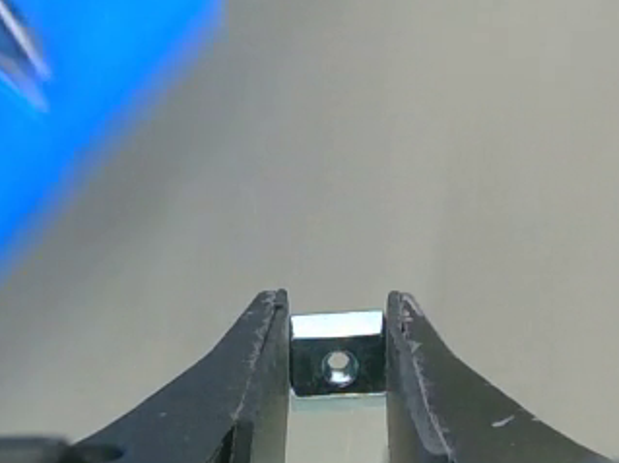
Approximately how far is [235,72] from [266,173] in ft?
0.141

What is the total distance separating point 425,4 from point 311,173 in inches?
3.61

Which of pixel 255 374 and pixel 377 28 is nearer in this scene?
pixel 255 374

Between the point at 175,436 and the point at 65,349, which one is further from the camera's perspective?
the point at 65,349

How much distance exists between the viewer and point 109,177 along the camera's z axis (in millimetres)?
294

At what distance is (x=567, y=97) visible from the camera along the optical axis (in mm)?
334

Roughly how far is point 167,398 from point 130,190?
21.0cm

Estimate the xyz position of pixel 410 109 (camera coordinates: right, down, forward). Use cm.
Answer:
(4.3, -5.2, 32.0)

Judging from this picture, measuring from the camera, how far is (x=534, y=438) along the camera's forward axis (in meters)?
0.078

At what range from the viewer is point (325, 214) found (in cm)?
30.8

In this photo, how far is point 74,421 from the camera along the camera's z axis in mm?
282

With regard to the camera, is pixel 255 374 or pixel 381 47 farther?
pixel 381 47

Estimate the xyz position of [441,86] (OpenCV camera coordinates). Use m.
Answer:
(0.057, -0.063, 0.323)

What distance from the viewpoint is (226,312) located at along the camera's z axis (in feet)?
0.974

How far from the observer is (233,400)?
0.093m

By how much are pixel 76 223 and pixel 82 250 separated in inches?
0.42

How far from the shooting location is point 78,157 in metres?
0.291
